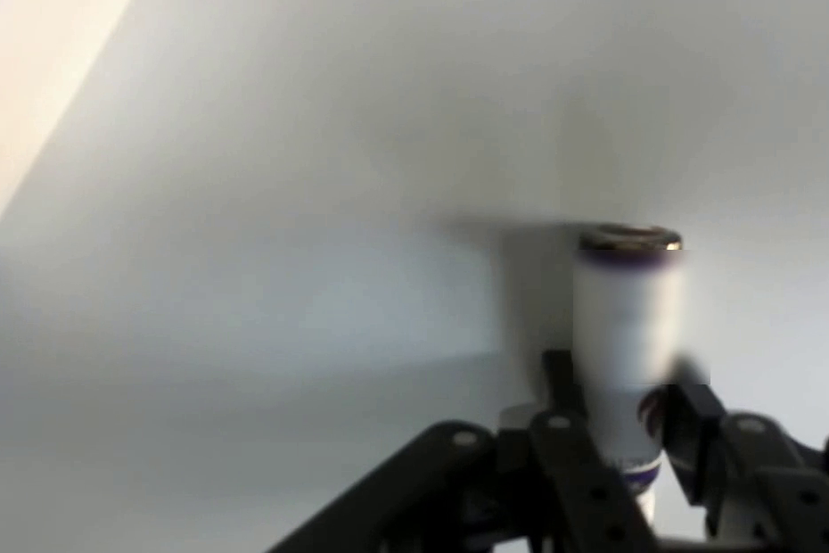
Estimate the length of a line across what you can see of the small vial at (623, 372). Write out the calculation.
Real size ≈ 2.2 cm
Endpoints: (578, 370), (669, 375)
Size in pixels = √((669 − 578)² + (375 − 370)²) = 91 px
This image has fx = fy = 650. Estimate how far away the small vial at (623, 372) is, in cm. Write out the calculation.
Depth = focal length × real size ÷ size in pixels = 650 × 2.2 ÷ 91 = 15.7 cm
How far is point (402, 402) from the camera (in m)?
0.167
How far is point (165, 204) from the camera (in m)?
0.147
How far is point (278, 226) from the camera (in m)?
0.151
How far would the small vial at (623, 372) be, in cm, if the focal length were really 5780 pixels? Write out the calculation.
Depth = focal length × real size ÷ size in pixels = 5780 × 2.2 ÷ 91 = 139.7 cm
